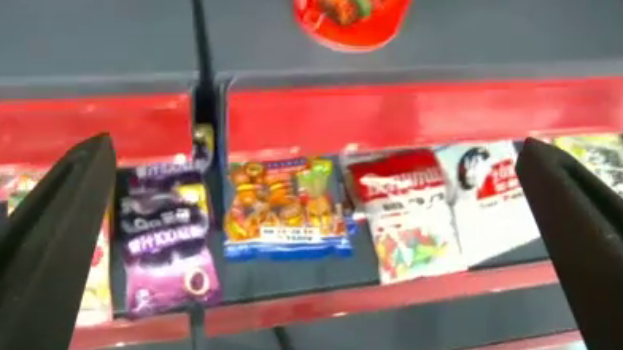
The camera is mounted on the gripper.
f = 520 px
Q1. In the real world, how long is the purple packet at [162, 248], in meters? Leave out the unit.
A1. 0.151

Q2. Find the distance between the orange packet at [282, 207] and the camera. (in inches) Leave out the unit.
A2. 26.1

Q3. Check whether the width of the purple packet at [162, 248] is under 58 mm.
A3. no

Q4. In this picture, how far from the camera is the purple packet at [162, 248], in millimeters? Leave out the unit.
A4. 633

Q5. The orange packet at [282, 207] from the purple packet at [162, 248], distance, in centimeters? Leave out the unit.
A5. 15.6

